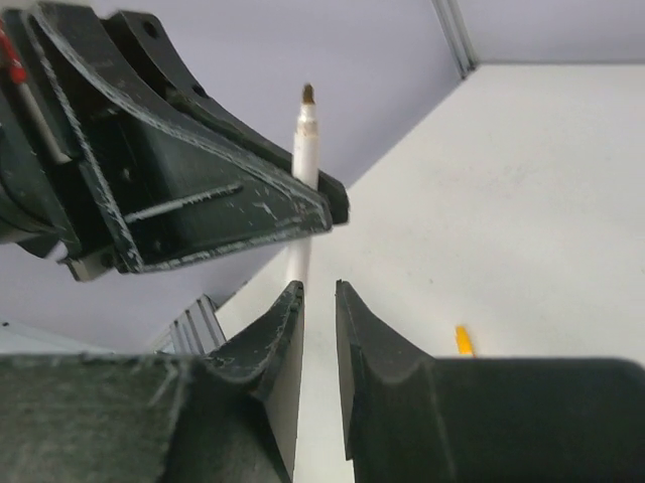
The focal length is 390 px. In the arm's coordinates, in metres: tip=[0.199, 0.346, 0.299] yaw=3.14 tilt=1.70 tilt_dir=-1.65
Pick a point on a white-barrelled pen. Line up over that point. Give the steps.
White-barrelled pen: pixel (305, 140)
Spot straight below the gripper: below the picture
Gap right in the picture: about 0.021 m
Gap up in the picture: about 0.025 m
Picture right, in the arm's axes = (cos(yaw), sin(yaw)) = (cos(3.14), sin(3.14)) = (-1.000, 0.002)
Picture up, in the arm's axes = (-sin(yaw), cos(yaw)) = (-0.002, -1.000)
Move = gap right * picture right + gap up * picture up = 0.021 * (-1.000, 0.002) + 0.025 * (-0.002, -1.000) = (-0.021, -0.025) m
Goal = tip + move = (0.199, 0.346) + (-0.021, -0.025) = (0.178, 0.321) m
Distance to move = sqrt((-0.021)^2 + (-0.025)^2) = 0.033 m
Lined up to begin with (within 0.02 m)? 0.033 >= 0.02, so no
